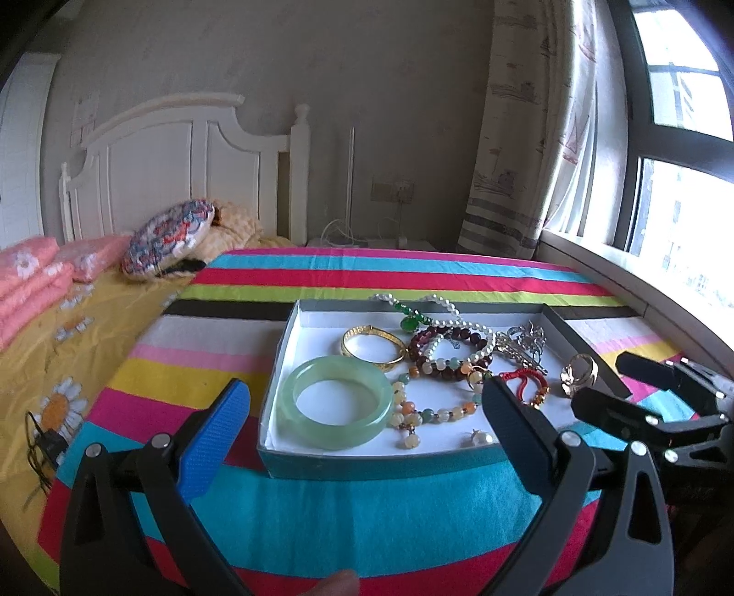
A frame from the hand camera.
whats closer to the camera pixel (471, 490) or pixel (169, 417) pixel (471, 490)
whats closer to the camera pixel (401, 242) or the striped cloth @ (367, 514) the striped cloth @ (367, 514)
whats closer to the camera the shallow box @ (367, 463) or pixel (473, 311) the shallow box @ (367, 463)
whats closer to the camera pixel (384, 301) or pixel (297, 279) pixel (384, 301)
